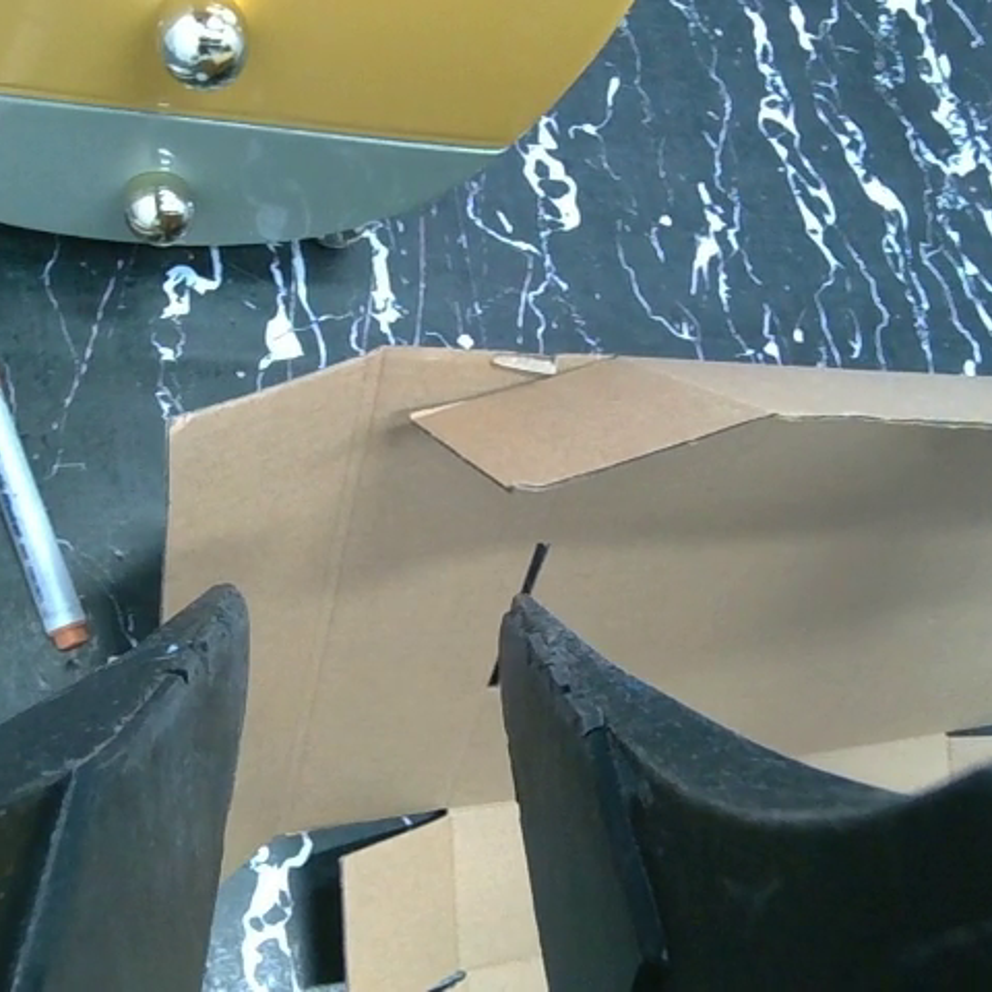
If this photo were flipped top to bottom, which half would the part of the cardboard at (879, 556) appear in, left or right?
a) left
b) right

b) right

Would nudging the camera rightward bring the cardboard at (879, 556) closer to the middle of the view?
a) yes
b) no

a) yes

